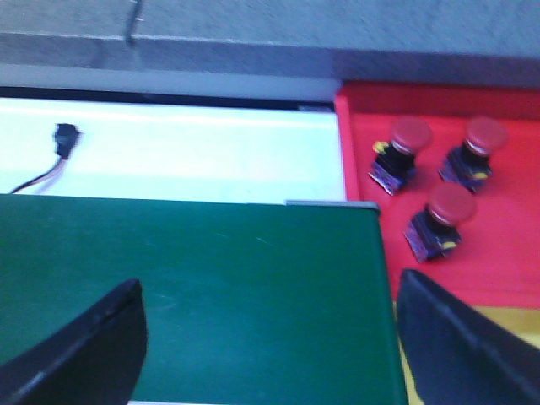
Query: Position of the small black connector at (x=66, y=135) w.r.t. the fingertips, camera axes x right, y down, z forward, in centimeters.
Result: -21.8, -9.3, 33.0
